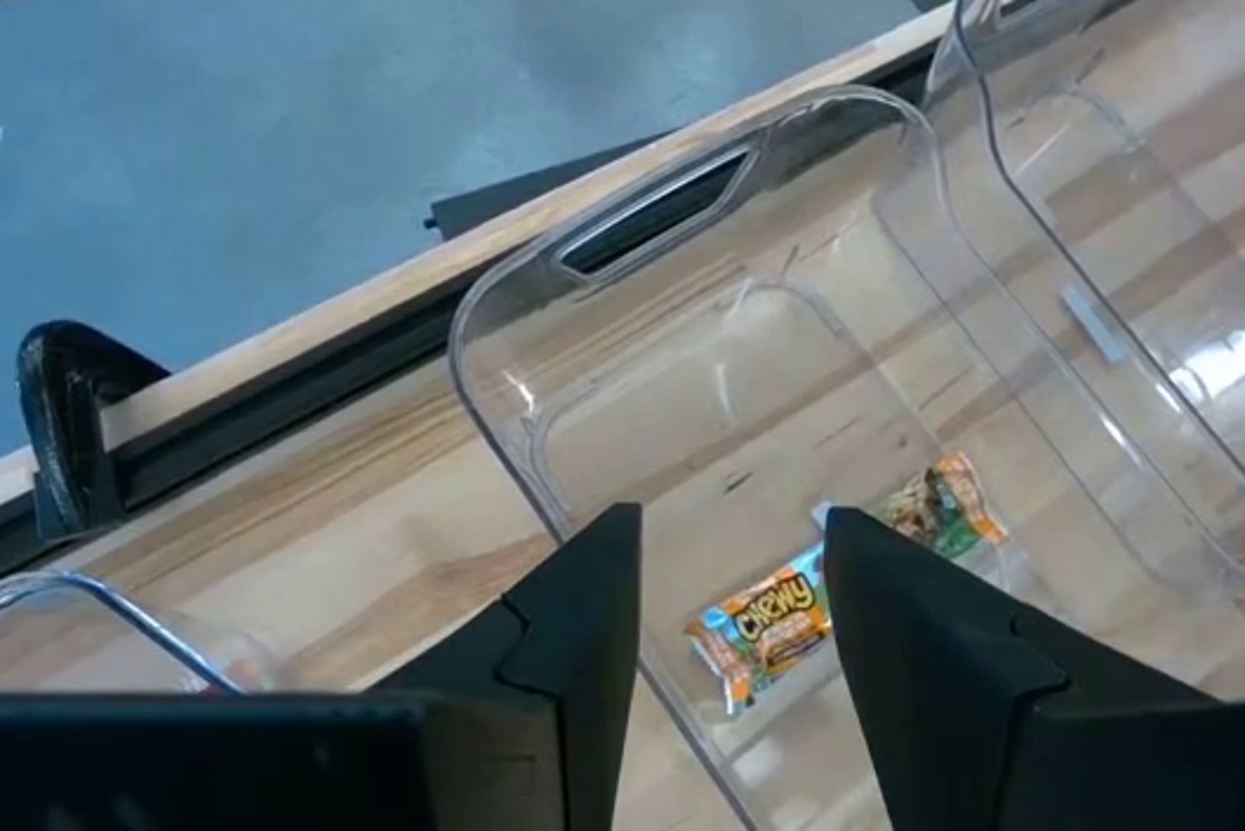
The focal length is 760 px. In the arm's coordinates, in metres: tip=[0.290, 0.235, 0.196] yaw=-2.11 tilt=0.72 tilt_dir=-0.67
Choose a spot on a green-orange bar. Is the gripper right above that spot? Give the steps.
Green-orange bar: pixel (763, 625)
Where the gripper would land: (649, 644)
Offset right in the image ≈ 0.039 m
Offset up in the image ≈ 0.006 m
Image right, in the arm's axes = (cos(yaw), sin(yaw)) = (cos(-2.11), sin(-2.11)) = (-0.513, -0.858)
Image up, in the arm's axes = (-sin(yaw), cos(yaw)) = (0.858, -0.513)
Move = offset right × image right + offset up × image up = 0.039 × (-0.513, -0.858) + 0.006 × (0.858, -0.513) = (-0.015, -0.037) m
Goal = tip + move = (0.290, 0.235) + (-0.015, -0.037) = (0.275, 0.198) m
Distance to move = √((-0.015)² + (-0.037)²) = 0.040 m
Lined up (within 0.02 m)? 0.040 ≥ 0.02, so no
